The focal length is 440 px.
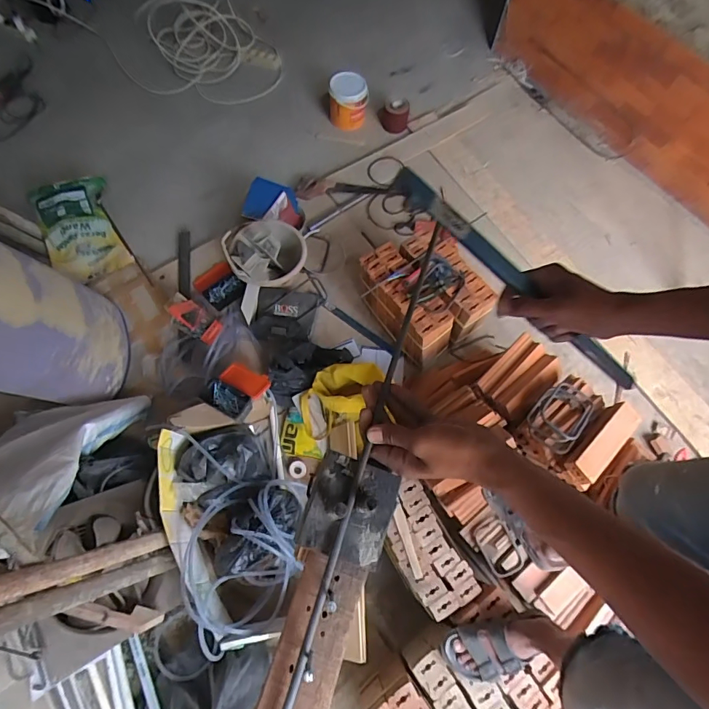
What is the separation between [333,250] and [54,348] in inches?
38.18

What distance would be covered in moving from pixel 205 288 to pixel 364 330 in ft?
1.932

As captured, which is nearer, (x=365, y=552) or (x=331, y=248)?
(x=365, y=552)

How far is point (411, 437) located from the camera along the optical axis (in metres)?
0.406

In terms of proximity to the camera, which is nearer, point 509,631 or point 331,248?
point 509,631

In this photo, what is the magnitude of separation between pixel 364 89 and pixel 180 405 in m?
1.415

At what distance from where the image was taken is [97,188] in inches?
62.87

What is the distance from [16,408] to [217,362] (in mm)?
619

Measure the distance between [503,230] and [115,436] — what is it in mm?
1542

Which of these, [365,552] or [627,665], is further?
[627,665]

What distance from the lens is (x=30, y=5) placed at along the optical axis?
6.224 feet

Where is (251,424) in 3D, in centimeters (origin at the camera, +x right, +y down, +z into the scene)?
(-32.3, 21.8, 137.9)

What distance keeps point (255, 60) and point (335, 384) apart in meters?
1.489

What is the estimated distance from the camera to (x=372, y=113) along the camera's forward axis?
182.2 centimetres

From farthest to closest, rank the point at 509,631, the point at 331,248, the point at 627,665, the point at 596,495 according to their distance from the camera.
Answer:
the point at 331,248, the point at 596,495, the point at 509,631, the point at 627,665

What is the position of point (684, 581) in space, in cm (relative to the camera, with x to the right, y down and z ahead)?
(23.5, 16.1, 31.3)

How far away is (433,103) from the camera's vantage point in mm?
1905

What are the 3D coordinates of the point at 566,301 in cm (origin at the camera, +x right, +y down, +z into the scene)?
(22.4, -5.6, 46.4)

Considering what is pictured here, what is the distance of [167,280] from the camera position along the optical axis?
160.1cm

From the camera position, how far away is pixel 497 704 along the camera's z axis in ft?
3.164

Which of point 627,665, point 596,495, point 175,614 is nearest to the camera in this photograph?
point 627,665

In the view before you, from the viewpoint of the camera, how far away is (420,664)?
0.996 meters

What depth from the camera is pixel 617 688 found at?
55.0 centimetres
